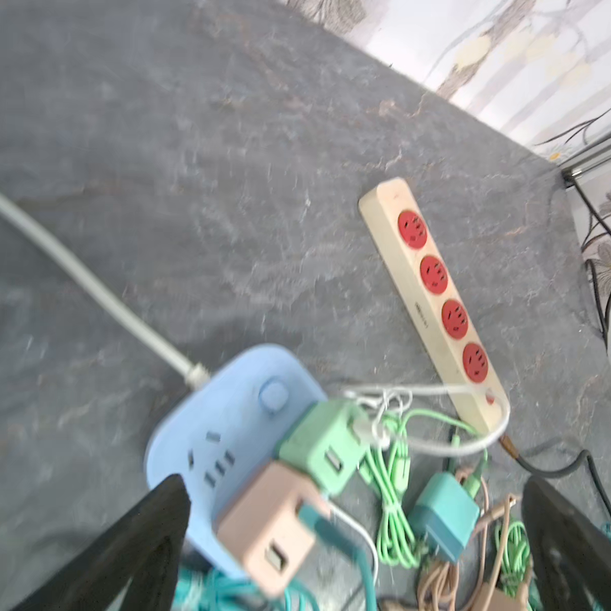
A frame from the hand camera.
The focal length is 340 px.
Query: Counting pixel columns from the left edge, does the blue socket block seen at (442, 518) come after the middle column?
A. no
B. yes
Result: B.
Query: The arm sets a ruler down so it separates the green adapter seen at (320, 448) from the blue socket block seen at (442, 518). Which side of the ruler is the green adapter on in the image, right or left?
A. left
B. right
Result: A.
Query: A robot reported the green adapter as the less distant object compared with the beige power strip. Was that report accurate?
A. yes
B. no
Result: A.
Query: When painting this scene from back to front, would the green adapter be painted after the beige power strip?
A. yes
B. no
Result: A.
